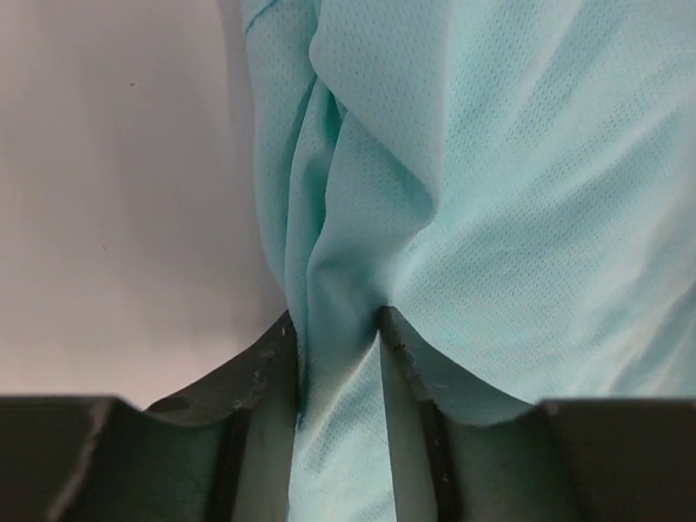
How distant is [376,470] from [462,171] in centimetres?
11.5

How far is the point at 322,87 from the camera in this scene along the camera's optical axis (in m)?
0.106

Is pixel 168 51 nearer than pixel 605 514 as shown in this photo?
No

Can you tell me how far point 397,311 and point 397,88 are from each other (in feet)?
0.210

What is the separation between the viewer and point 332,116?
11.0 centimetres

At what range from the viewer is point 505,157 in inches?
5.08

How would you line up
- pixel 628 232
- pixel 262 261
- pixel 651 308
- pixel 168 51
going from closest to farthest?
pixel 168 51 < pixel 262 261 < pixel 628 232 < pixel 651 308

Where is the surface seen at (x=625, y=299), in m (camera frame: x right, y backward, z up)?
(0.107, -0.171, -0.015)

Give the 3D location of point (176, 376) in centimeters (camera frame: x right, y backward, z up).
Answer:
(-5.5, -14.3, -3.7)

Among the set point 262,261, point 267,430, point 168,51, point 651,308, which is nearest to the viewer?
point 267,430

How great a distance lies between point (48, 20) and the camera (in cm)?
9.4

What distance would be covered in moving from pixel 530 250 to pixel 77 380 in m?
0.148

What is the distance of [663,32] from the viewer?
12.9 centimetres

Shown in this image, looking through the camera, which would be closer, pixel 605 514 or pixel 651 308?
pixel 605 514

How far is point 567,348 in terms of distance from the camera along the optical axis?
0.559 feet

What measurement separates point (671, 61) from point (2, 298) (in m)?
0.202

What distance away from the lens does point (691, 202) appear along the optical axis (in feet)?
0.539

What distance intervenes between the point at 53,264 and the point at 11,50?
5.1 centimetres

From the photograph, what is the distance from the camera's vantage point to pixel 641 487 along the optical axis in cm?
2.8

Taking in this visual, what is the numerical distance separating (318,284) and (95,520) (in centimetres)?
9.0

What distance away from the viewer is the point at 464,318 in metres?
0.154

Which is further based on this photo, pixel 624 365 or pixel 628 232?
pixel 624 365

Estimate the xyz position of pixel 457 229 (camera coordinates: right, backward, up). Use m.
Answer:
(0.033, -0.138, 0.010)
